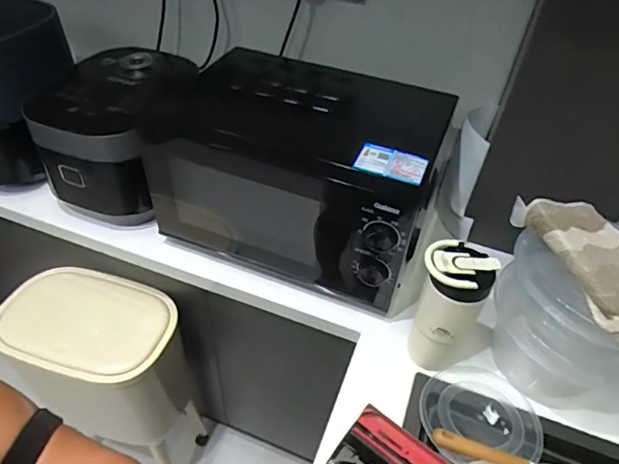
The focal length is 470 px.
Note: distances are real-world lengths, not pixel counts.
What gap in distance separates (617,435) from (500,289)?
25.3 cm

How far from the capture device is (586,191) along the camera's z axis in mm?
784

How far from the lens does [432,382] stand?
0.71 m

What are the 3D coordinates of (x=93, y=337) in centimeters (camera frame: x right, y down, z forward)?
(-39.8, 19.4, 86.8)

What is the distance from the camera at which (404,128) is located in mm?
892

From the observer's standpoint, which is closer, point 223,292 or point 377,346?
point 377,346

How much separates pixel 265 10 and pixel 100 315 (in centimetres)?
69.8

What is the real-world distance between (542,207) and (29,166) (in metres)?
0.88

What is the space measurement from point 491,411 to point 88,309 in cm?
73.5

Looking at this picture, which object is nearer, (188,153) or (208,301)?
(188,153)

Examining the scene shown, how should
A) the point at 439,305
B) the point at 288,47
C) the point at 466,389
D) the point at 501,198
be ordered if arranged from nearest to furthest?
the point at 439,305
the point at 466,389
the point at 501,198
the point at 288,47

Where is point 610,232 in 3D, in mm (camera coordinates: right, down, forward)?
(406, 1, 638)

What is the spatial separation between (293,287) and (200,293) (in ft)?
0.61

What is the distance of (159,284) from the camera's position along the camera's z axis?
0.91 metres

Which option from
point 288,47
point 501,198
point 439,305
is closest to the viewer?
point 439,305

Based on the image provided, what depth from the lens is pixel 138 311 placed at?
0.93 meters

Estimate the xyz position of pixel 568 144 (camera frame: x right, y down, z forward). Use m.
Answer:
(0.419, -0.142, 0.764)

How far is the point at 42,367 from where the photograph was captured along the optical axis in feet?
2.69

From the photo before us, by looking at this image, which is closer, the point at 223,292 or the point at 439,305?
the point at 439,305

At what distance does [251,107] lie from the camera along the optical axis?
79.7 centimetres

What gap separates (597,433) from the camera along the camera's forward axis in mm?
669

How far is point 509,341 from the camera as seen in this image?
711 mm

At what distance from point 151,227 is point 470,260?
0.57 m
